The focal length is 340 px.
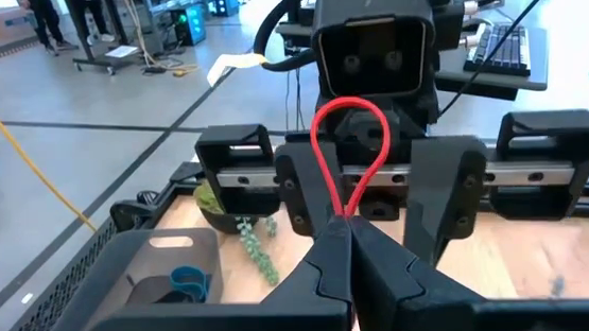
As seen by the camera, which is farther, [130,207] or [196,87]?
[196,87]

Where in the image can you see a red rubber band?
(349,155)

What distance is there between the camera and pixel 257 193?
0.688 feet

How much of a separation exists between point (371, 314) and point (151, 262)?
1.517 ft

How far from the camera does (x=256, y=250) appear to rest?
1.607ft

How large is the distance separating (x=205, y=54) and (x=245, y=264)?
13.872 ft

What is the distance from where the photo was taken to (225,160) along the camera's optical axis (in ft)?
0.633

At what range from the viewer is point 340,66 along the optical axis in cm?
16.1

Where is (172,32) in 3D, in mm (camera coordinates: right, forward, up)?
(-1586, 4557, 1738)

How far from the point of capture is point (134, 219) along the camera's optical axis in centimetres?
56.3

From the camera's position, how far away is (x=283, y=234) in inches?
20.97

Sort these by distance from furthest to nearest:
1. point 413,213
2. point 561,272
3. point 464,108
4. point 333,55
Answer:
point 464,108
point 561,272
point 333,55
point 413,213

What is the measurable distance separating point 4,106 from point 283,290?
4.259 metres

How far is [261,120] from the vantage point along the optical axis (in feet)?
8.981

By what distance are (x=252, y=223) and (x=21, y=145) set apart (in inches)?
115.21

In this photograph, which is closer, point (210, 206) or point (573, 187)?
point (573, 187)

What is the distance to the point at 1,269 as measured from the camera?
5.413 ft

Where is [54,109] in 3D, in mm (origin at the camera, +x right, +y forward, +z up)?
(-2152, 3181, 501)
